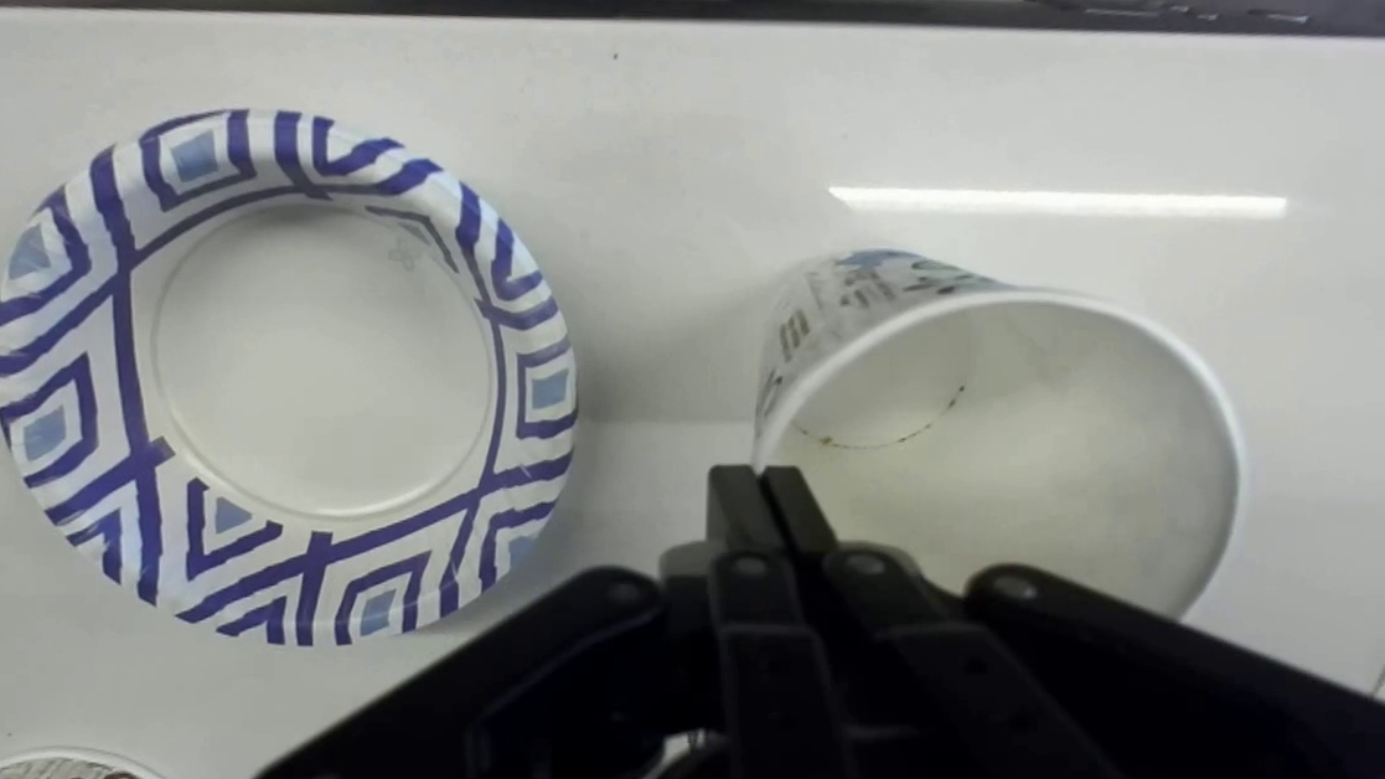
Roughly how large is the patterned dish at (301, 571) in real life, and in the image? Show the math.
Physical size ≈ 14.8 cm
Edges: (1, 284), (566, 472)
Apparent size = sqrt((566 - 1)^2 + (472 - 284)^2) = 595 px
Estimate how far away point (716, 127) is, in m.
0.251
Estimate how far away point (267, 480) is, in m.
0.282
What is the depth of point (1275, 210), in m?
0.268
